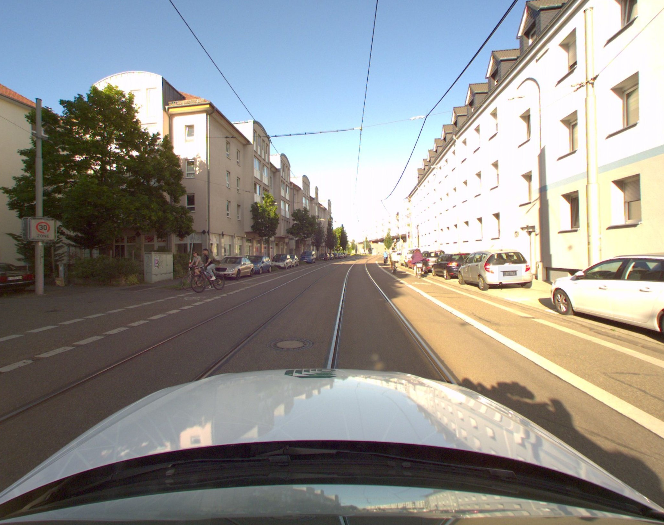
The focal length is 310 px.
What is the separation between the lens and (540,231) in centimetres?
1538

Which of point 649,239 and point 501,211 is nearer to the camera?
point 649,239

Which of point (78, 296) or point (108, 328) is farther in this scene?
point (78, 296)

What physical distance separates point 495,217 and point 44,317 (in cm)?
2190

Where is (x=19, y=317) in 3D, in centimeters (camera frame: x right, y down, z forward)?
(-817, 141, 750)

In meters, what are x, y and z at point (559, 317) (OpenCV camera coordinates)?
(5.28, 1.25, 7.88)

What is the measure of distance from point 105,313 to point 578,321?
1138 centimetres

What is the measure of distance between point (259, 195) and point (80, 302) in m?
24.9

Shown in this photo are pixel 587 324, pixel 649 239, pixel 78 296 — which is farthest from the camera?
pixel 78 296

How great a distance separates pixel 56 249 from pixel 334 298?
16.7 m

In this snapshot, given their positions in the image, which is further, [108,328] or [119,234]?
[119,234]

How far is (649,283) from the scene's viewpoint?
19.3ft

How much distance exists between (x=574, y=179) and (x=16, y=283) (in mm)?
23223

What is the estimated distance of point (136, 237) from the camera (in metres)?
23.9

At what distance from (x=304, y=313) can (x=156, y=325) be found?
11.1 ft

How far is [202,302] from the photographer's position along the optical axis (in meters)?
9.62

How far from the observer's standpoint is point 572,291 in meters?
7.71

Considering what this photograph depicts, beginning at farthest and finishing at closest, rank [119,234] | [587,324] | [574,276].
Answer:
[119,234] > [574,276] > [587,324]

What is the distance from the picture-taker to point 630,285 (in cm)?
621

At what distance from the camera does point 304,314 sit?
764cm

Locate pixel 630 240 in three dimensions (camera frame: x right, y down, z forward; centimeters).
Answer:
(930, -71, 1065)

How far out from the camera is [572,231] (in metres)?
13.2

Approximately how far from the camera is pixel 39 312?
26.2 feet
